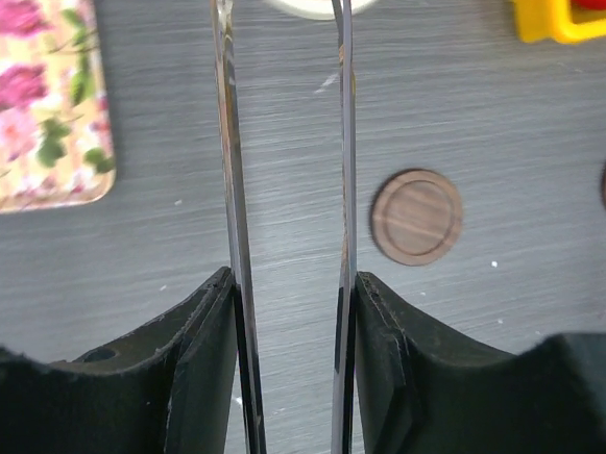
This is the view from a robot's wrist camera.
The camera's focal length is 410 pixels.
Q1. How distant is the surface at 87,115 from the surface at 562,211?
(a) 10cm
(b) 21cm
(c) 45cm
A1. (c) 45cm

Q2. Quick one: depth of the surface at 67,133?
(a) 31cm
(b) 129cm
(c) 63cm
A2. (a) 31cm

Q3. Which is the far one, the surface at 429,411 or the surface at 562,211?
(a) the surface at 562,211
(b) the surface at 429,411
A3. (a) the surface at 562,211

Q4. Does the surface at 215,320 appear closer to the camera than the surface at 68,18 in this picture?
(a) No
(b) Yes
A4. (b) Yes

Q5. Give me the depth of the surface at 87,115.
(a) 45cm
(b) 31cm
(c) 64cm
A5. (b) 31cm

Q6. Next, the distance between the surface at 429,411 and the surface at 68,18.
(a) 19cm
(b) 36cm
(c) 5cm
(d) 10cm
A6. (b) 36cm

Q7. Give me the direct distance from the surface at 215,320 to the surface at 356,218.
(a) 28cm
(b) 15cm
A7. (a) 28cm

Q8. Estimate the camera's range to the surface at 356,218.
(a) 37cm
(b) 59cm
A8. (a) 37cm

